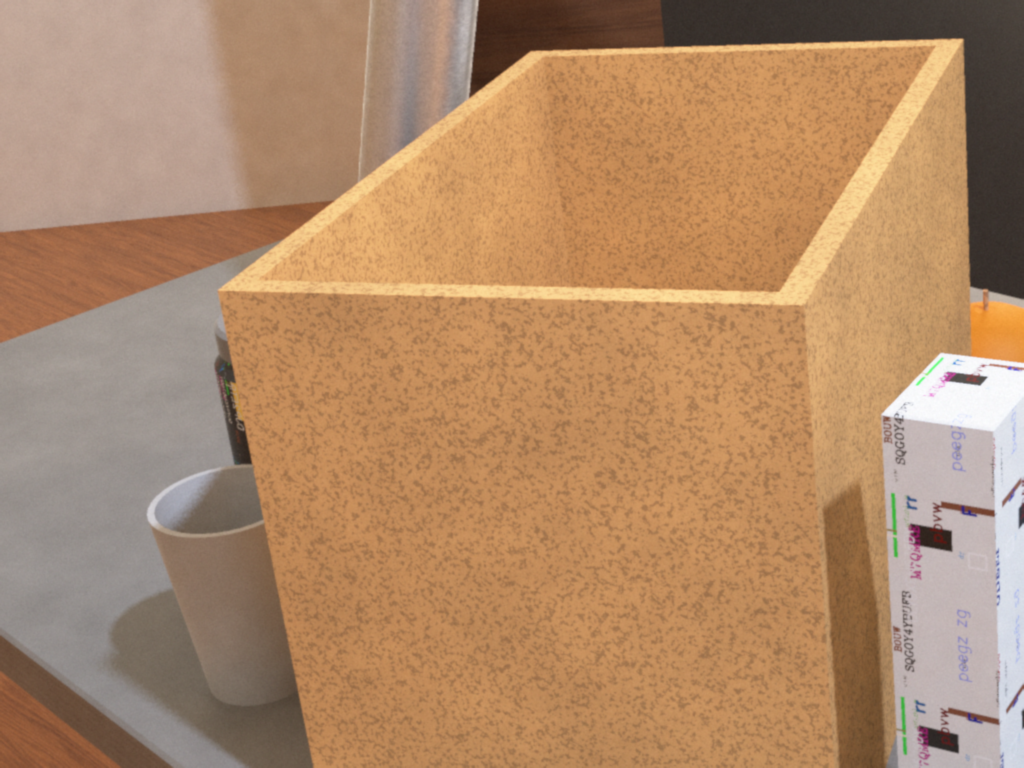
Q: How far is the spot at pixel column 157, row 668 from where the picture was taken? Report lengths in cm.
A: 83 cm
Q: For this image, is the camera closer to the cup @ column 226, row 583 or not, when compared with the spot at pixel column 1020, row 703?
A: no
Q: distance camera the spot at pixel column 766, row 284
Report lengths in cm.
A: 87 cm
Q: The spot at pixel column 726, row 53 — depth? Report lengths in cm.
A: 83 cm
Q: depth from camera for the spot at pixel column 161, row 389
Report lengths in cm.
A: 113 cm
